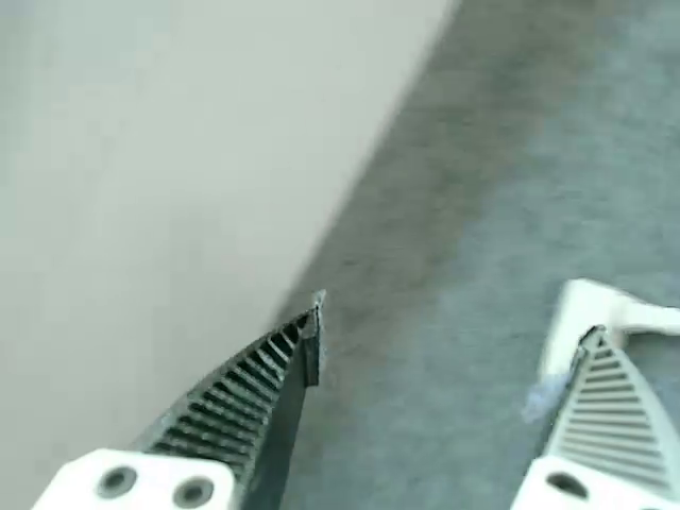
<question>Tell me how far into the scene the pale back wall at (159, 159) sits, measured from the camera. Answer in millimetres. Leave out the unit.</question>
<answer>257</answer>
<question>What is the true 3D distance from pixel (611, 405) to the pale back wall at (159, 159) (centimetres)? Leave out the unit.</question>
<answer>23.7</answer>
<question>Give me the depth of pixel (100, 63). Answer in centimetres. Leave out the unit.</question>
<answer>21.6</answer>
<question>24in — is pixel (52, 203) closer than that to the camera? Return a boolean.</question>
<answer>True</answer>
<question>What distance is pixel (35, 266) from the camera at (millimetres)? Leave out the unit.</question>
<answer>257</answer>
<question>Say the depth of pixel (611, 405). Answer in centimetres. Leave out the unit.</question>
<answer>8.8</answer>
